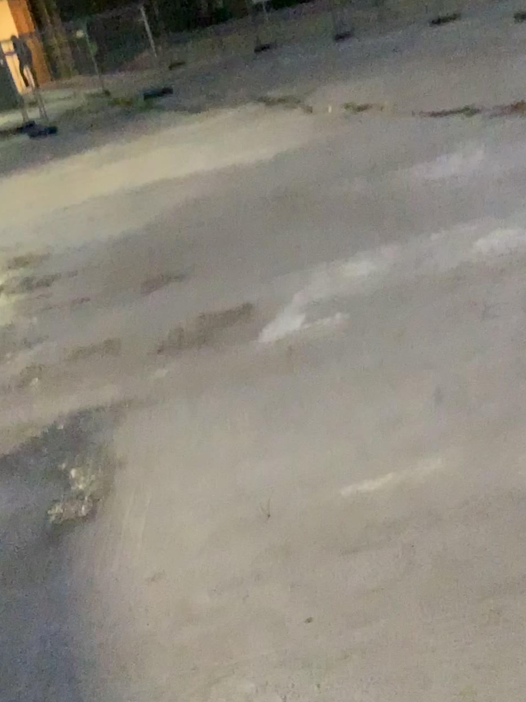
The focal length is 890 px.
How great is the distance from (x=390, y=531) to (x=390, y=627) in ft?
1.28

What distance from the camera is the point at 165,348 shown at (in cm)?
444

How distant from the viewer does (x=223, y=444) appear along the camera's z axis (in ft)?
10.8

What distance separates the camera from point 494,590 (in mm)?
2188

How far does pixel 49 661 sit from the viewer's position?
7.78ft

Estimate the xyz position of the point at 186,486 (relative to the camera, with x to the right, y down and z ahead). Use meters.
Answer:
(-0.26, 0.46, 3.05)

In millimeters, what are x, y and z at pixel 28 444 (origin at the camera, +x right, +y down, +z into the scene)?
(-971, 385, 3723)

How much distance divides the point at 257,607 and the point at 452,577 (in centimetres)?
51

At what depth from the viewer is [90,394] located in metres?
4.09

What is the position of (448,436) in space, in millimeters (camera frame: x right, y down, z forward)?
(609, 279, 2907)

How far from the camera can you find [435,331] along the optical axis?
150 inches

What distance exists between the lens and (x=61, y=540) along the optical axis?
2.92 metres

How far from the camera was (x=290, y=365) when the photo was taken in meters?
3.86

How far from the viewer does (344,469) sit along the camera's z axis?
2895 millimetres
